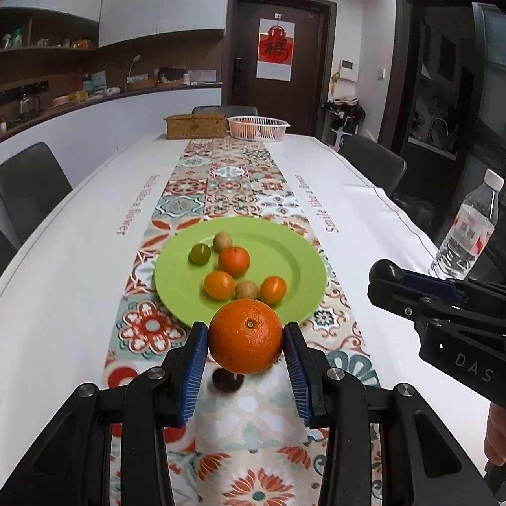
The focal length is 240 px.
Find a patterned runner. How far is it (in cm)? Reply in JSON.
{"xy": [247, 453], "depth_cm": 16.1}
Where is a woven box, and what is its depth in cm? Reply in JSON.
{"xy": [192, 125], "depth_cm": 85.2}
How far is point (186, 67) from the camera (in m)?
1.489
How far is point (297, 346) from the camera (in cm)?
9.4
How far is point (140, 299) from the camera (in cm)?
27.9
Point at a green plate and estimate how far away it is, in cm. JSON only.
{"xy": [277, 251], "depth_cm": 35.0}
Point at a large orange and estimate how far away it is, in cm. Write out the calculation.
Pixel: (244, 330)
Opposite edges: (245, 298), (245, 374)
Apparent size = 374 − 298 = 76 px
Real size ≈ 3.7 cm
Distance = focal length × real size ÷ apparent size = 240 × 3.7 ÷ 76 = 11.7 cm
